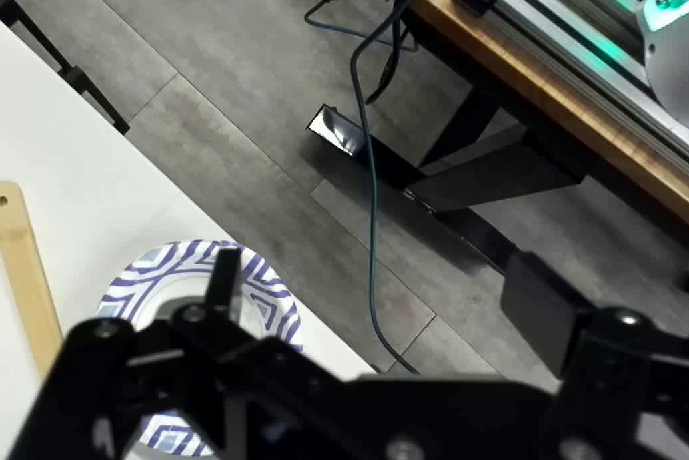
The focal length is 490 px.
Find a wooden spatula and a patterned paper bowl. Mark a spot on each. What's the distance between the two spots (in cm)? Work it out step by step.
Wooden spatula: at (24, 273), depth ≈ 36.8 cm
Patterned paper bowl: at (277, 306), depth ≈ 36.0 cm
Offset across the image ≈ 19.1 cm
Depth offset = 36.8 - 36.0 = 0.8 cm
Distance = √(offset across the image² + depth offset²) = √(19.1² + 0.8²) = 19.1 cm
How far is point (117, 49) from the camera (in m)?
1.255
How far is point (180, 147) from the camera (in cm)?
125.3
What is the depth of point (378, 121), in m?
1.303
